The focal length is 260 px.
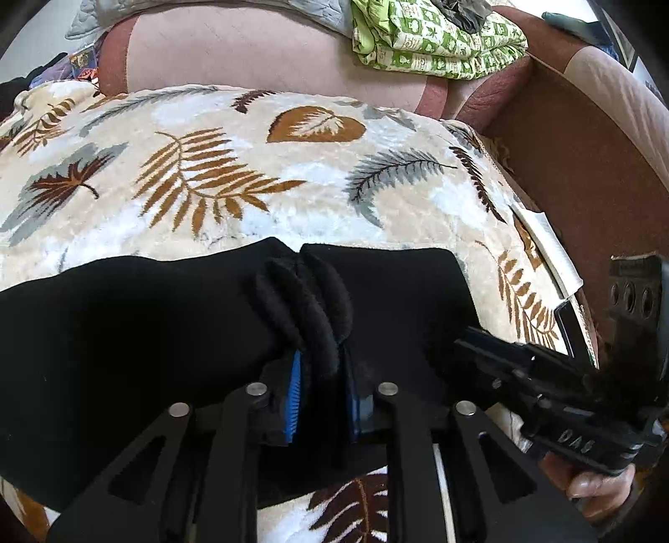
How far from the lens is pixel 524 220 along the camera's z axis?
0.34 m

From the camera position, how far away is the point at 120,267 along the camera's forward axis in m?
0.10

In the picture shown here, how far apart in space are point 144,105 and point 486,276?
0.50 m

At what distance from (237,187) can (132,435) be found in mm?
195

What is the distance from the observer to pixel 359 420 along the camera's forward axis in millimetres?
67

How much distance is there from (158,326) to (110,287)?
0.03m

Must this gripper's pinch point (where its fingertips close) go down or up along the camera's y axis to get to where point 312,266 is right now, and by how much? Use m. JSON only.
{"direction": "up", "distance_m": 0.038}

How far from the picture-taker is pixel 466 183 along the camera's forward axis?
1.088ft

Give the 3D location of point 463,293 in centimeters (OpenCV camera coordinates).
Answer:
(11.0, 1.6, 17.8)

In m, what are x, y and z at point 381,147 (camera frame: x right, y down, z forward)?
(0.083, -0.172, 0.315)

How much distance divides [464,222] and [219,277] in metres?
0.27

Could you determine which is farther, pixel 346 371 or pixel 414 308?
pixel 414 308

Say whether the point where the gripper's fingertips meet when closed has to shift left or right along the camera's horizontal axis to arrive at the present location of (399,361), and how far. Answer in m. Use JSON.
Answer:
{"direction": "right", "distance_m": 0.045}

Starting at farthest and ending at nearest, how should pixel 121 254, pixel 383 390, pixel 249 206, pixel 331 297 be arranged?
pixel 249 206 > pixel 121 254 > pixel 331 297 > pixel 383 390

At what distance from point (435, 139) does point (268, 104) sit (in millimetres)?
305

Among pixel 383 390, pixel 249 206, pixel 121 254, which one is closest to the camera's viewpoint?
pixel 383 390

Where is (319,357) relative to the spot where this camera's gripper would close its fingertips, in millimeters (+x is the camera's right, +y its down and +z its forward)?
(0, 1, -26)

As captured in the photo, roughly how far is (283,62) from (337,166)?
301 millimetres

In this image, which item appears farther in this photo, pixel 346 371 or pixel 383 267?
pixel 383 267

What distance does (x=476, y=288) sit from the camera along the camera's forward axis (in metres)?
0.22

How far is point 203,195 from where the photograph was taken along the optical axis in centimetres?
19.0

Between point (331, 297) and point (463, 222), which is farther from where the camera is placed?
point (463, 222)

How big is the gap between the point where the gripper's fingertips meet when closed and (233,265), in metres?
0.06

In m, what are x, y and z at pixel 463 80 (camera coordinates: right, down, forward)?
(0.349, -0.473, 0.428)

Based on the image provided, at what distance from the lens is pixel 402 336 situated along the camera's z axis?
140 millimetres

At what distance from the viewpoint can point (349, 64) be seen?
376 mm

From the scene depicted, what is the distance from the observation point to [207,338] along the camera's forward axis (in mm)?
108
